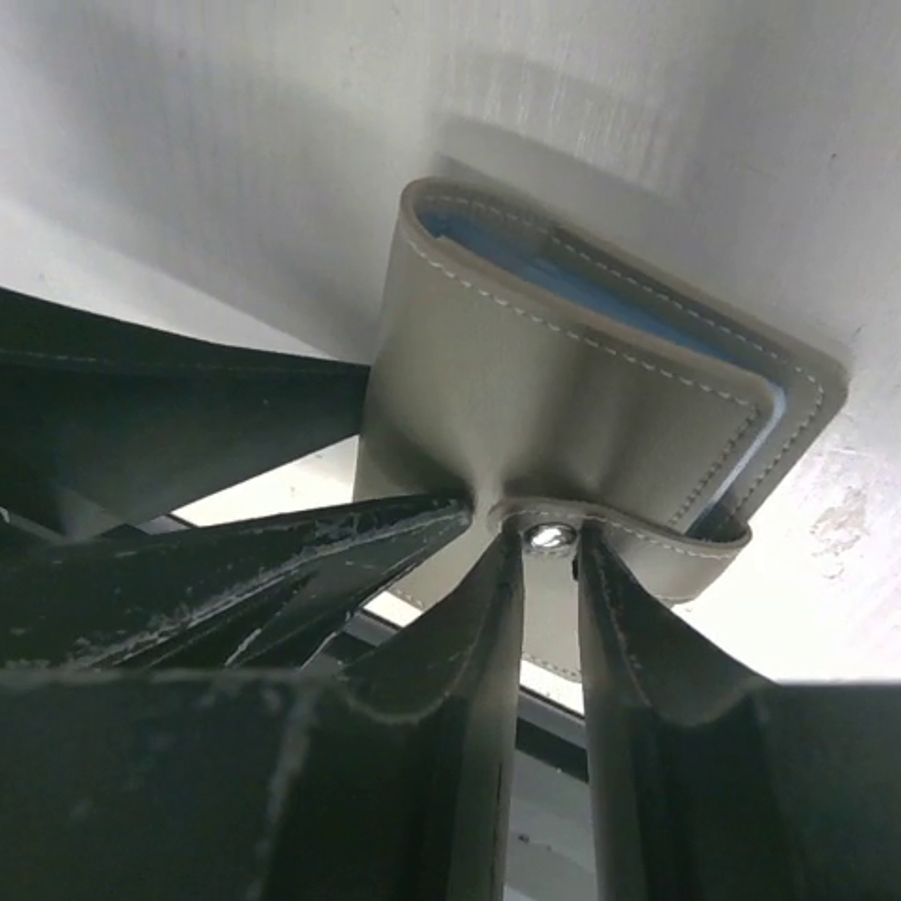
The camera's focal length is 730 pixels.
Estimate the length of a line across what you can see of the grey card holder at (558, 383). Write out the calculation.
Physical span ≈ 8.2 cm
Edge pixels: (377, 353), (744, 546)
Span in the image = √((744 - 377)² + (546 - 353)²) = 415 px
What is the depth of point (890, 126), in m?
0.101
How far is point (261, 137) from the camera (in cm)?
14.0
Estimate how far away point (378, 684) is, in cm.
7.4
